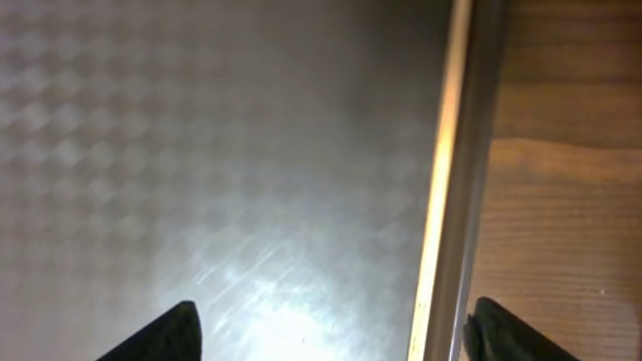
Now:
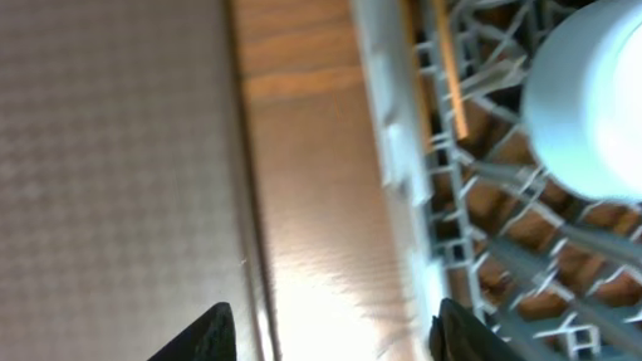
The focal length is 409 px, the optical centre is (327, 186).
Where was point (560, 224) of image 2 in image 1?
out of view
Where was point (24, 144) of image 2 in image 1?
[136, 153]
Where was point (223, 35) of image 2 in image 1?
[476, 65]
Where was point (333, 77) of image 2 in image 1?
[621, 163]
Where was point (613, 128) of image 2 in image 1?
out of view
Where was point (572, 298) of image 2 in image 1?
out of view
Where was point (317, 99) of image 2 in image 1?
[586, 190]
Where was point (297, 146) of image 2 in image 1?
[536, 248]
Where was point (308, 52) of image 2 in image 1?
[595, 118]
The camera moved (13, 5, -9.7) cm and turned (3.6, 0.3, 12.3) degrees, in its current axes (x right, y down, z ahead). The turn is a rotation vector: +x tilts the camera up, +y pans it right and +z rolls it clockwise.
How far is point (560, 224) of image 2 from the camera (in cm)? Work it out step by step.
Match in image 1: out of view, so can't triangulate
Depth by eye ≈ 28.2 cm
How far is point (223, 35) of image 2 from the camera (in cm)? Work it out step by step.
Match in image 1: (476, 65)
Lens distortion: small
With the camera's turn undone = (476, 65) rotated by (-3.6, -0.3, -12.3) degrees = (445, 65)
Shift in x = 445 - 223 = 222 px
Pixels from centre = 445 - 327 = 118 px
Depth = (focal length × move right - pixels from centre × move ahead) / shift = (409 × 13 - 118 × (-9.7)) / 222 = (5317 - (-1144.6)) / 222 = 6461.6 / 222 = 29.1 cm
